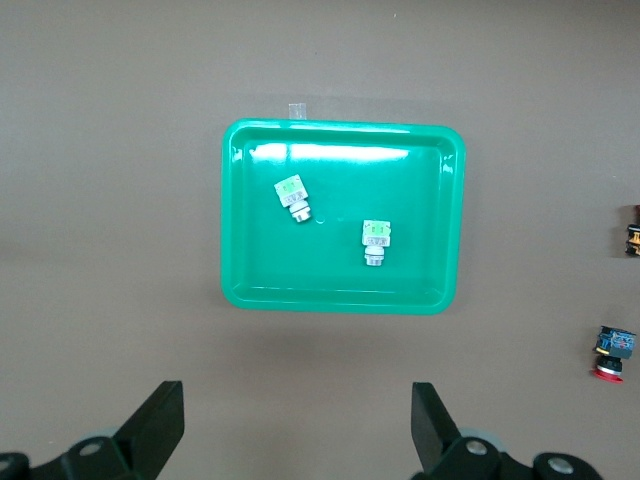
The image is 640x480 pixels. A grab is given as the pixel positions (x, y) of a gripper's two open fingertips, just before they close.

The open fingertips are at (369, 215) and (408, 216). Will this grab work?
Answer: No

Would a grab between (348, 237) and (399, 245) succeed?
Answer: Yes

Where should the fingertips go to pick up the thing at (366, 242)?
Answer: [[355, 242], [393, 243]]

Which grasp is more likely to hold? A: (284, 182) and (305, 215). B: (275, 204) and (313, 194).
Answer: B

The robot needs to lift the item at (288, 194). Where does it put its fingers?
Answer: [[277, 208], [314, 191]]

